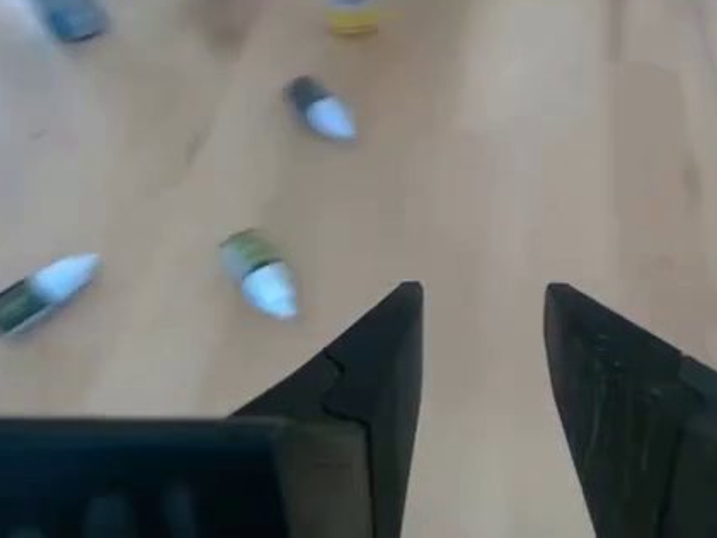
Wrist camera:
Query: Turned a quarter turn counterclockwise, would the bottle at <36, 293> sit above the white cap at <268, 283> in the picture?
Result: No
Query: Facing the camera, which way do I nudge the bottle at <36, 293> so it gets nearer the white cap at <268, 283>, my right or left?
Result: Left
